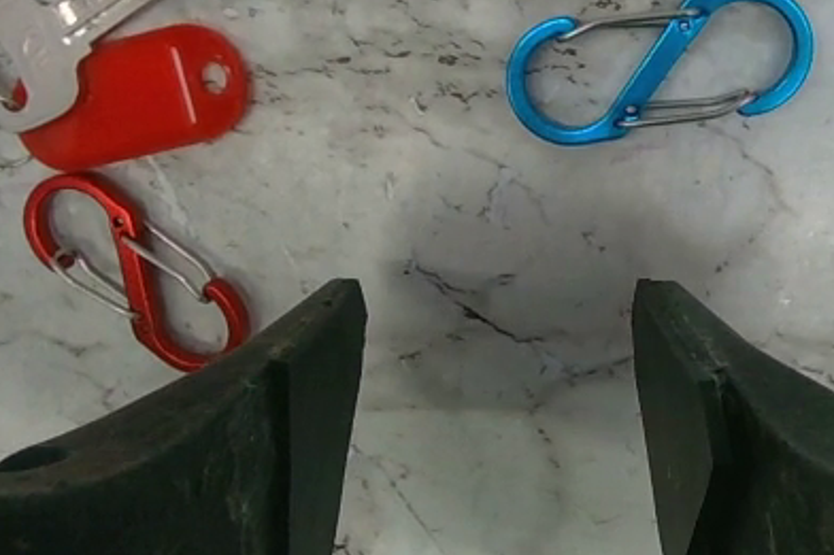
If the items were numbered upward starting from the bottom of the picture, which of the red S-shaped clip at pixel (137, 300) or the small silver key at pixel (47, 39) gets the smaller number? the red S-shaped clip
Trimming the image from the top edge downward, which of the red S-shaped clip at pixel (137, 300) or the blue clip at pixel (632, 109) stays visible longer? the red S-shaped clip
If x were measured leftward from the right edge, which of the red tag at pixel (164, 88) and the image centre would have the higher x, the centre or the object? the object
Hauling the red S-shaped clip at pixel (137, 300) over to the blue clip at pixel (632, 109), which side of the red S-shaped clip at pixel (137, 300) is the trailing side, left or right? left
A mislabeled point sits on the red S-shaped clip at pixel (137, 300) although it was supposed to mark the blue clip at pixel (632, 109). Is the mistake an offset to the right or left? left
